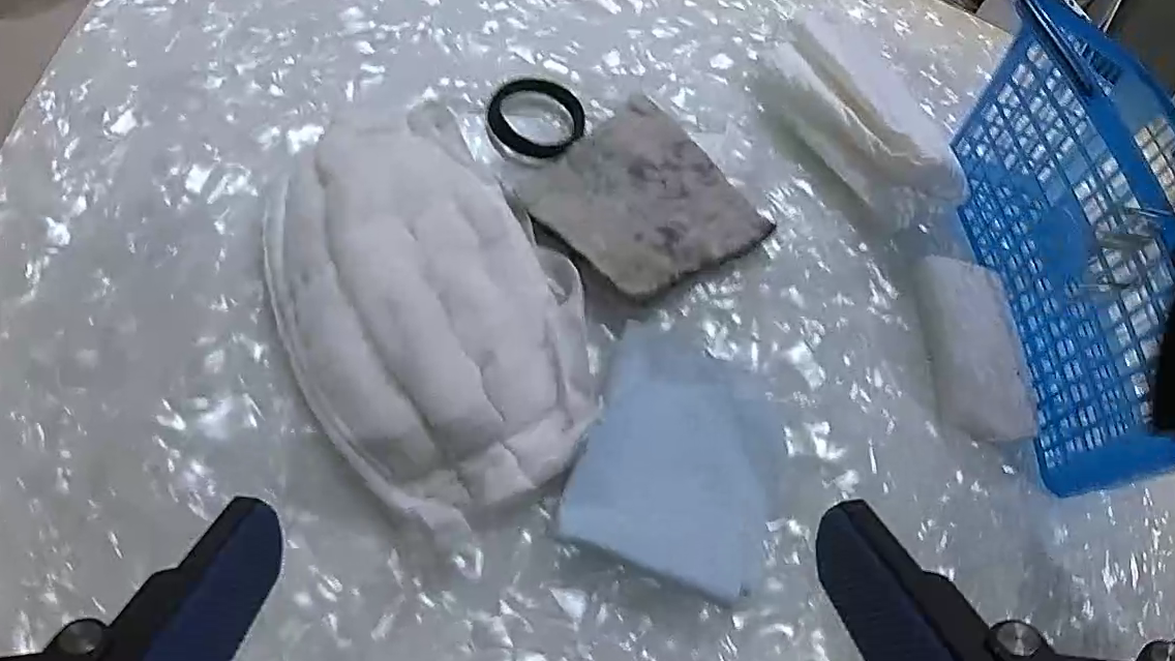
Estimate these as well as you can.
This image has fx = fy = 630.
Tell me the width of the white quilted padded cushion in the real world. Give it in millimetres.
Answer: 104
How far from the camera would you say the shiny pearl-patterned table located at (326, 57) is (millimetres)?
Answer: 281
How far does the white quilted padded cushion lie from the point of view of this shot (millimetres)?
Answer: 200
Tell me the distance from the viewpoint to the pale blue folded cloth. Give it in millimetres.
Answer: 210
